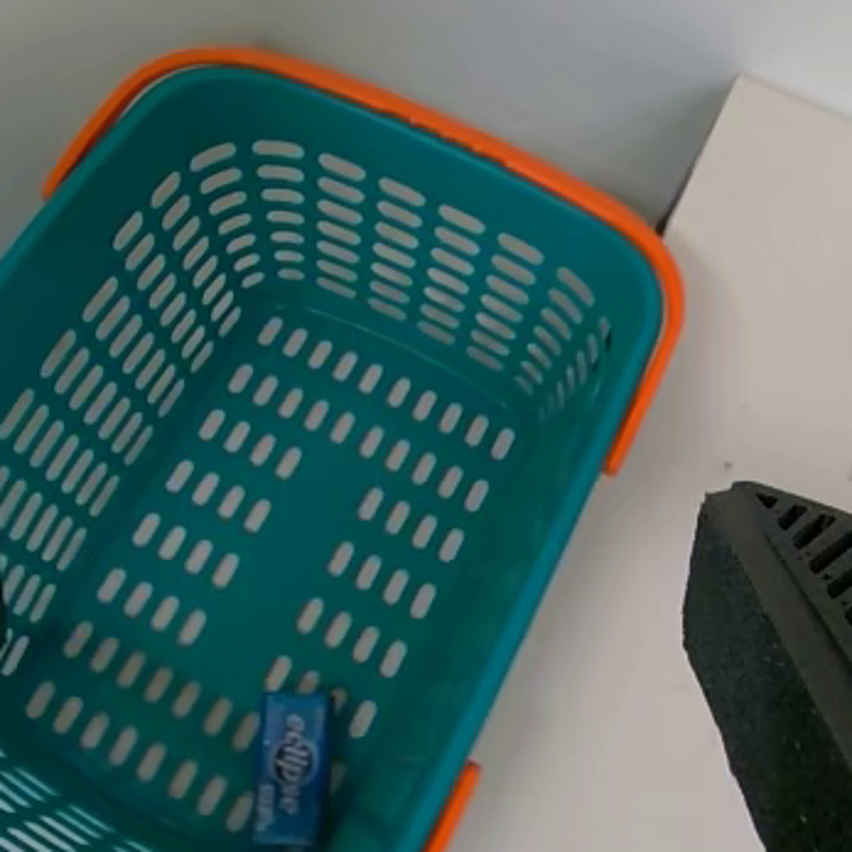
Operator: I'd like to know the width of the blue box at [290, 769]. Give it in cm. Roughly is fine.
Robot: 4
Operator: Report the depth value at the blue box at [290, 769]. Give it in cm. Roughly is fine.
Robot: 50
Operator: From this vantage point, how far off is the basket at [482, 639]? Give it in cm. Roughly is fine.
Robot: 38
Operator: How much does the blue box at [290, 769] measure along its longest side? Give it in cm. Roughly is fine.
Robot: 8
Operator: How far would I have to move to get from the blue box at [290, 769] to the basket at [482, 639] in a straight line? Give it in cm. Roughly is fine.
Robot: 18
